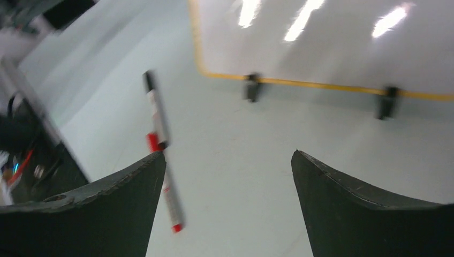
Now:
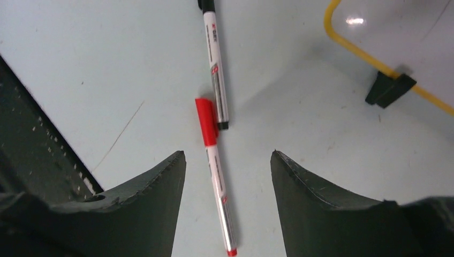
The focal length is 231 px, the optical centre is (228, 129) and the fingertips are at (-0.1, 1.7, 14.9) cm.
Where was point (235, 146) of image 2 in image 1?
[174, 156]
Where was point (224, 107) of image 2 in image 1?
[162, 134]
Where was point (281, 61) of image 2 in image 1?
[192, 99]
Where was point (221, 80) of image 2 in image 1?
[159, 120]
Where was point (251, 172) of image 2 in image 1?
[186, 169]
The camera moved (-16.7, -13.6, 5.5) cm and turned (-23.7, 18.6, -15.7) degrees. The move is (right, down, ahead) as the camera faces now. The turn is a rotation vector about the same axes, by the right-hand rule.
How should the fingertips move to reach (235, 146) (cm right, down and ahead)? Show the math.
Same point in image 1: (174, 156)
Lens distortion: small
Without the rotation = (174, 156) rotated by (23.7, -18.6, 15.7) degrees = (87, 24)
Parallax in x = 87 - 235 = -148 px
Pixels from centre = 87 - 228 = -141 px
Depth = (focal length * move right - pixels from centre * move ahead) / parallax = (231 * (-16.7) - (-141) * 5.5) / (-148) = (-3857.7 - (-775.5)) / (-148) = -3082.2 / (-148) = 20.8 cm
Right of the camera = (x - centre x) * depth / focal length = (235 - 228) * 20.8 / 231 = 0.6 cm
Down from the camera = (y - centre y) * depth / focal length = (146 - 129) * 20.8 / 231 = 1.5 cm
Offset = (right, down, depth) - fingertips = (0.6, 1.5, 20.8) - (-0.1, 1.7, 14.9) = (0.7, -0.2, 5.9) cm
Is that point where the fingertips would close? no
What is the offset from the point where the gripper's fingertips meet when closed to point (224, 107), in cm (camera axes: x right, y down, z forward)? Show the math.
Same point in image 1: (162, 134)
Lens distortion: small
Without the rotation = (162, 134) rotated by (23.7, -18.6, 15.7) degrees = (72, -12)
Parallax in x = 72 - 224 = -152 px
Pixels from centre = 72 - 228 = -156 px
Depth = (focal length * move right - pixels from centre * move ahead) / parallax = (231 * (-16.7) - (-156) * 5.5) / (-152) = (-3857.7 - (-858)) / (-152) = -2999.7 / (-152) = 19.7 cm
Right of the camera = (x - centre x) * depth / focal length = (224 - 228) * 19.7 / 231 = -0.3 cm
Down from the camera = (y - centre y) * depth / focal length = (107 - 129) * 19.7 / 231 = -1.9 cm
Offset = (right, down, depth) - fingertips = (-0.3, -1.9, 19.7) - (-0.1, 1.7, 14.9) = (-0.2, -3.6, 4.8) cm
Is that point where the fingertips would close? no
